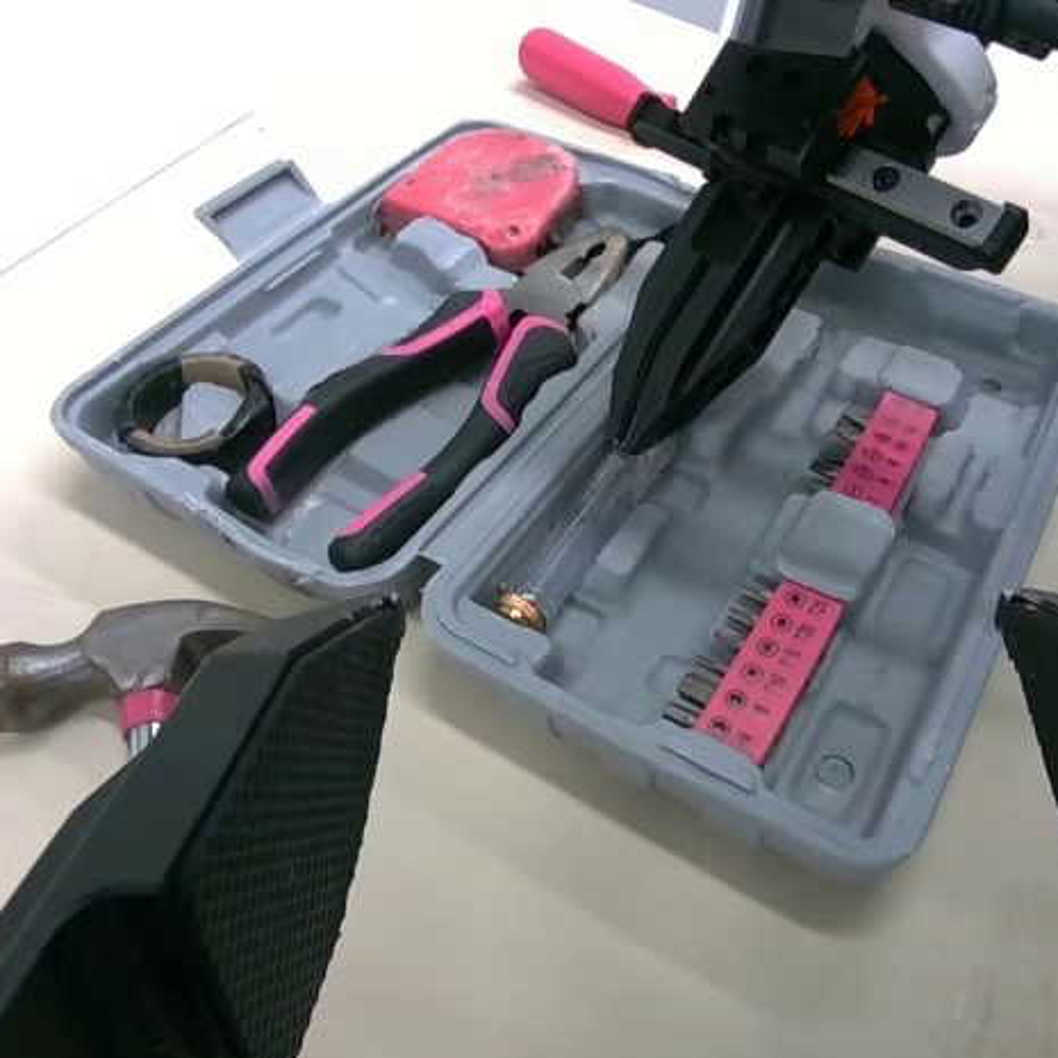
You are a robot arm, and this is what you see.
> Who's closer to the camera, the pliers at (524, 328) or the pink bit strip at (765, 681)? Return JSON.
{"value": "pink bit strip"}
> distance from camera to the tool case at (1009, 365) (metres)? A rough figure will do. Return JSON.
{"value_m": 0.27}
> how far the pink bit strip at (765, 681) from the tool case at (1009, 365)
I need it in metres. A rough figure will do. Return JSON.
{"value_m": 0.15}
